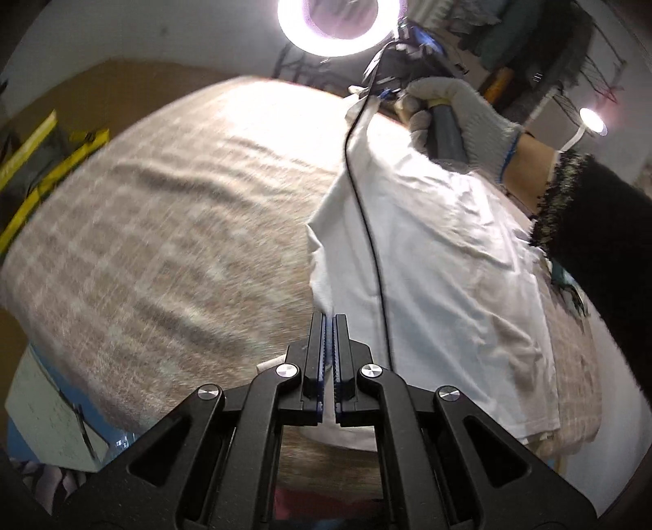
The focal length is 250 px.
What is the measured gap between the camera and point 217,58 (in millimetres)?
1147

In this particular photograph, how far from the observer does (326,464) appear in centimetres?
11.5

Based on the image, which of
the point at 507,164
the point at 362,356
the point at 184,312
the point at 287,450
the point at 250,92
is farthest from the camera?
the point at 250,92

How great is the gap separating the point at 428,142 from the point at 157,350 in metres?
0.292

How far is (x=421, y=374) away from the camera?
0.172m

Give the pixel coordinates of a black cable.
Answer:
[372,246]

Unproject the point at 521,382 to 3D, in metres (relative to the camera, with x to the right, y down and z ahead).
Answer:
(0.228, 0.145, 0.202)

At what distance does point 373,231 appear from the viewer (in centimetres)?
24.5

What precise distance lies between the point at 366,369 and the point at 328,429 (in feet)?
0.266

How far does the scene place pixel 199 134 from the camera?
0.262 metres

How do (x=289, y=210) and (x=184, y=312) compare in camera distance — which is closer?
(x=184, y=312)

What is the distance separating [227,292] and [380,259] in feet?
0.445

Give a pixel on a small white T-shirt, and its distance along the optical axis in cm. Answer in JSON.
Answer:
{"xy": [440, 245], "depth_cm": 27.8}

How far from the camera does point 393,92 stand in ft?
0.833

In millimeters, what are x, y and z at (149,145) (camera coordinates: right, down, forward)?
(-217, -138, 227)

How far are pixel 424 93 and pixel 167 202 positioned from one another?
0.268m

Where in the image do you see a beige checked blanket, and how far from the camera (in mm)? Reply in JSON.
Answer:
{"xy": [163, 212], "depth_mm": 182}

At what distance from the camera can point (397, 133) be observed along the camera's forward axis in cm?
46.8

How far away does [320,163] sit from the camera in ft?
0.953
